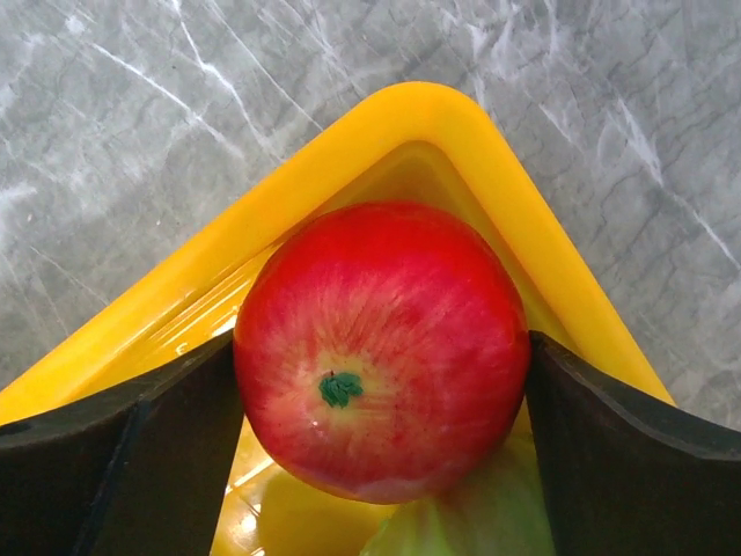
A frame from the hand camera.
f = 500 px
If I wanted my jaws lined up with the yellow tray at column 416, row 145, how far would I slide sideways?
0.8 centimeters to the right
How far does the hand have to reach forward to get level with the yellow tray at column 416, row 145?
1.0 centimeters
